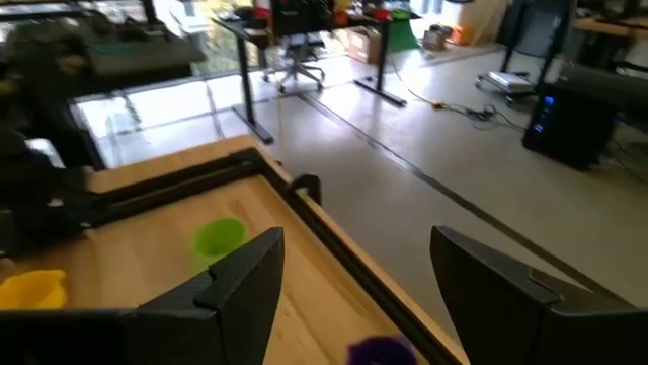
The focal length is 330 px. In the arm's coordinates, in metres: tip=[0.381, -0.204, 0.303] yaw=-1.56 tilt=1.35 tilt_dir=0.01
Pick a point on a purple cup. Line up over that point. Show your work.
Purple cup: at (380, 351)
Spot straight below the gripper: below the picture
Gap right in the picture ≈ 0.045 m
Gap up in the picture ≈ 0.114 m
Picture right, in the arm's axes = (cos(yaw), sin(yaw)) = (cos(-1.56), sin(-1.56)) = (0.011, -1.000)
Picture up, in the arm's axes = (-sin(yaw), cos(yaw)) = (1.000, 0.011)
Move = gap right * picture right + gap up * picture up = 0.045 * (0.011, -1.000) + 0.114 * (1.000, 0.011) = (0.114, -0.044) m
Goal = tip + move = (0.381, -0.204) + (0.114, -0.044) = (0.495, -0.248) m
Distance to move = sqrt(0.114^2 + (-0.044)^2) = 0.122 m
Lined up before moving (within 0.02 m)? 0.122 >= 0.02, so no
